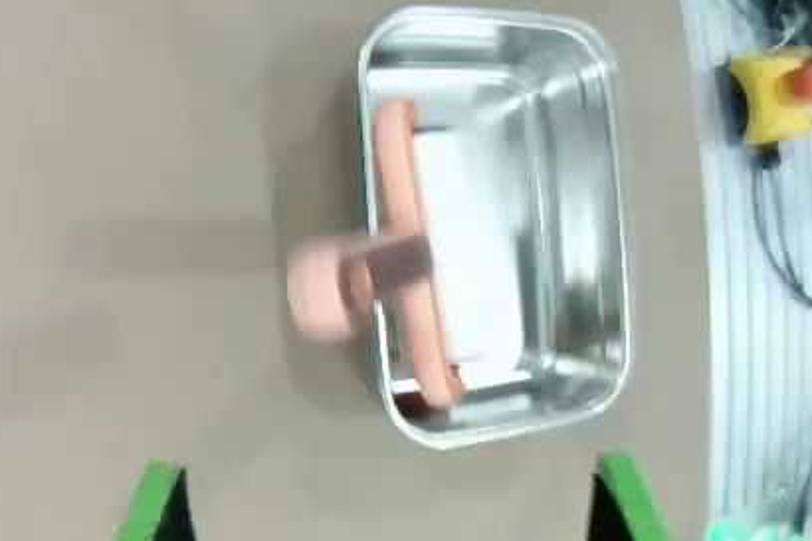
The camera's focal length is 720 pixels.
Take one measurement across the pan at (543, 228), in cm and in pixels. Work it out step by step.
Actual span ≈ 19.1 cm
Edges: (486, 8), (502, 438)
Span in the image = sqrt((502 - 486)^2 + (438 - 8)^2) = 430 px
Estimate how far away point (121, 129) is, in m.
0.304
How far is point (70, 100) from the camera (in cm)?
29.5
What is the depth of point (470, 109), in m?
0.361
